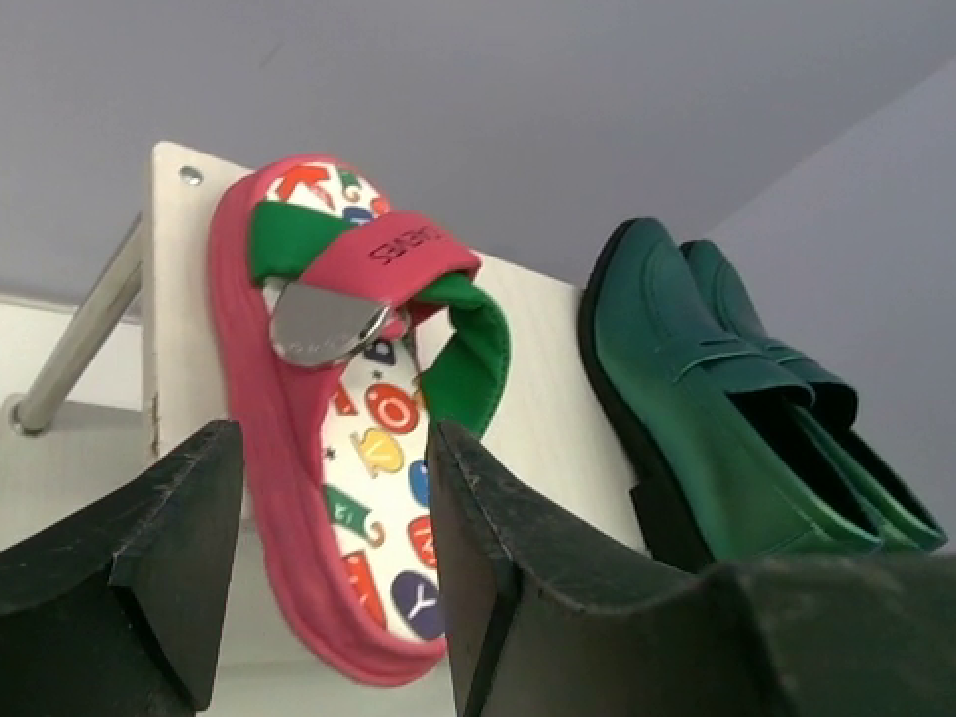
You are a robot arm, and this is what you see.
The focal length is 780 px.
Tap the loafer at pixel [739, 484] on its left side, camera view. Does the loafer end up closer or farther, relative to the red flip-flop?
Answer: Farther
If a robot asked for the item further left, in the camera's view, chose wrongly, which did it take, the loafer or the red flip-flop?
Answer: The loafer
